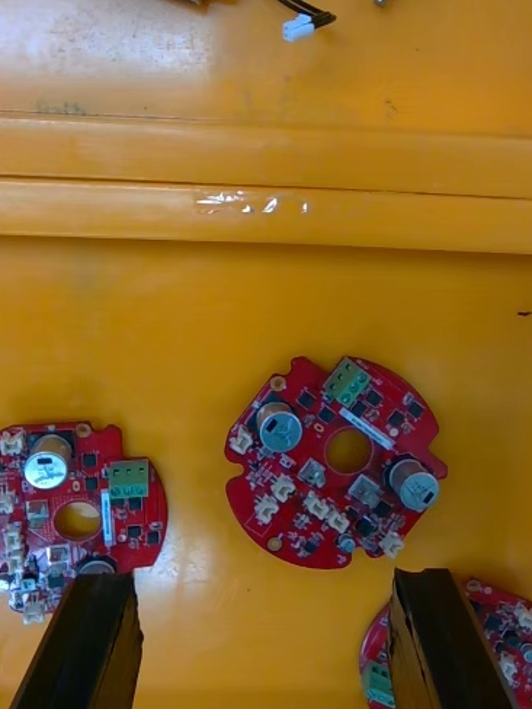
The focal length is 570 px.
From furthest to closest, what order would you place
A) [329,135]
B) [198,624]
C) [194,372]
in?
1. [198,624]
2. [194,372]
3. [329,135]

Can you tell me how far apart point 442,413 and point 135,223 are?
0.512 feet

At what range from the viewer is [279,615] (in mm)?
276

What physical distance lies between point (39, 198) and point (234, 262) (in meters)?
0.086

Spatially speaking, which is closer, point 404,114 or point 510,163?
point 510,163

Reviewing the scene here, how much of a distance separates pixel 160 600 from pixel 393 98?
0.782 ft

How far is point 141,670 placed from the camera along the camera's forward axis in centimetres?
28.3

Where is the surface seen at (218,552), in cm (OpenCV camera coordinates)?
(-2.1, 8.9, 26.3)

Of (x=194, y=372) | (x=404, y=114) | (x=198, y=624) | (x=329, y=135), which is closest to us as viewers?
(x=329, y=135)

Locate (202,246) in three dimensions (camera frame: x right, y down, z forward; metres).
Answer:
(-0.024, -0.042, 0.218)

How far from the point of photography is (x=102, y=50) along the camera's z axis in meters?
0.194

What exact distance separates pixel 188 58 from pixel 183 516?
18.6cm

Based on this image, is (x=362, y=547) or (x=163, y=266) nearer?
(x=163, y=266)

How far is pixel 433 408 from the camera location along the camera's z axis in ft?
0.801

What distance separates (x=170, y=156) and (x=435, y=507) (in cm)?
19.4

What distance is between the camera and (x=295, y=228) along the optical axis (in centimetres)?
15.4

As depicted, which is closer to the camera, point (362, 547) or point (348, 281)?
point (348, 281)

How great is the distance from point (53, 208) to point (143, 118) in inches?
2.80

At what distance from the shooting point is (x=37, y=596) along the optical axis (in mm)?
253

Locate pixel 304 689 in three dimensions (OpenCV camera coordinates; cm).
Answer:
(1.9, 16.6, 29.1)

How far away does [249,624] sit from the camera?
0.277m

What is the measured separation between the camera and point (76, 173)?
0.148m

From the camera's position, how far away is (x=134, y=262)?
0.718 feet
